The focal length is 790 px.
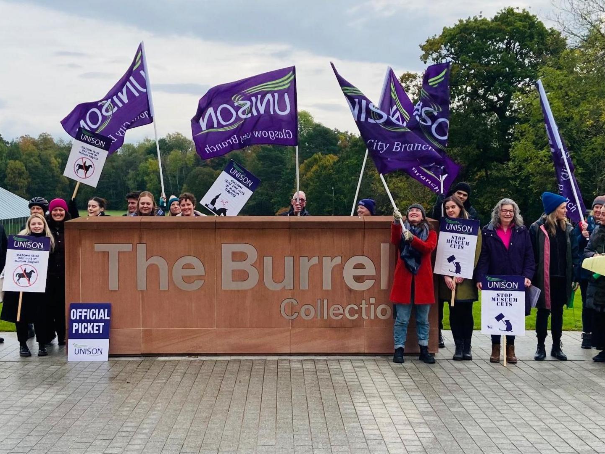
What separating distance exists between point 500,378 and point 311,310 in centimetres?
252

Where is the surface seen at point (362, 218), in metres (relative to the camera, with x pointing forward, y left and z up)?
(9.81, -0.75, 0.11)

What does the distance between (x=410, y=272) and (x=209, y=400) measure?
9.98 feet

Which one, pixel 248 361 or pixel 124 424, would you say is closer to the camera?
pixel 124 424

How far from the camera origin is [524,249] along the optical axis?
31.1 feet

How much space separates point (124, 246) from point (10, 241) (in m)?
1.37

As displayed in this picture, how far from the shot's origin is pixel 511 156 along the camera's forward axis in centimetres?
4295

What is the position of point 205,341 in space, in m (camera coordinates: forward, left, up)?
(9.88, 1.20, -1.42)

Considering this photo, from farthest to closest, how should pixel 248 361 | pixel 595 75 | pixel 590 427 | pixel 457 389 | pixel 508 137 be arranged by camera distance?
pixel 508 137 > pixel 595 75 > pixel 248 361 > pixel 457 389 > pixel 590 427

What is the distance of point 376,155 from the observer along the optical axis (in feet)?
33.0

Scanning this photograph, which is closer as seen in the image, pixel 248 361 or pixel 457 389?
pixel 457 389

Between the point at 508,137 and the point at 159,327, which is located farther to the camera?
the point at 508,137

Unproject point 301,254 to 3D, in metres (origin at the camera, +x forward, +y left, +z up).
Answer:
(9.90, 0.01, -0.34)

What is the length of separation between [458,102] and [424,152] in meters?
37.2

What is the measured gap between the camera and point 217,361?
31.3 ft

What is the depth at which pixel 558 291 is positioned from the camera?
9850 millimetres

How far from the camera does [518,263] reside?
9466 millimetres

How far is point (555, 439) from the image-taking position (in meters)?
6.28

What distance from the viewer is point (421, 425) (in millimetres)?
6692

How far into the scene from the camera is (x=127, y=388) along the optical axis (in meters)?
8.15

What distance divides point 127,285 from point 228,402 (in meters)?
2.99

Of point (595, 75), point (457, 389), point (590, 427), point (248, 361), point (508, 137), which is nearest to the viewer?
point (590, 427)

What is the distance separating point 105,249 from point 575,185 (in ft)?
21.1
